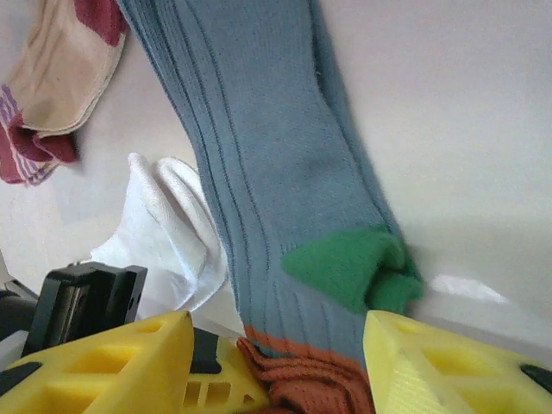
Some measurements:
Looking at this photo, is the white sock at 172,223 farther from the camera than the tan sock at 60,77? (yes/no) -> no
